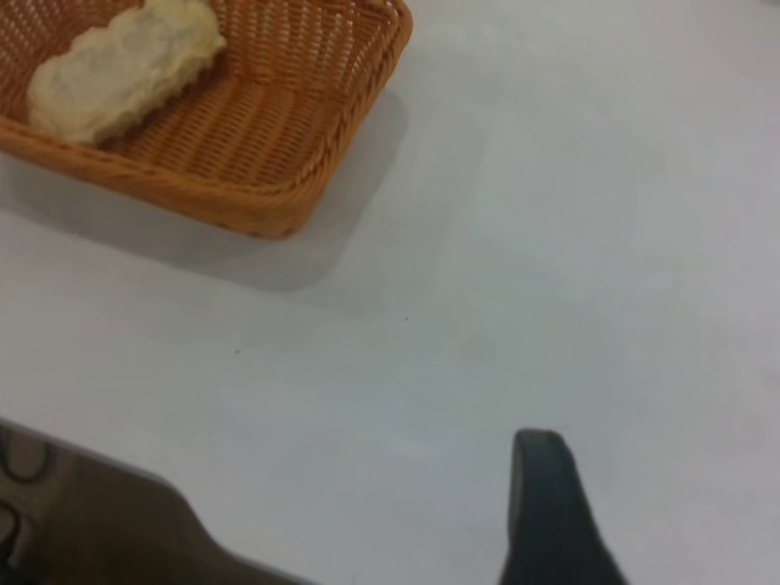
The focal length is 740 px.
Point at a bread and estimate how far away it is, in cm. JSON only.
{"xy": [123, 67], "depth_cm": 48.6}
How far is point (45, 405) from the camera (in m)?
0.431
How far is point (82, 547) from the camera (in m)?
1.247
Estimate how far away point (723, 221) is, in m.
0.527
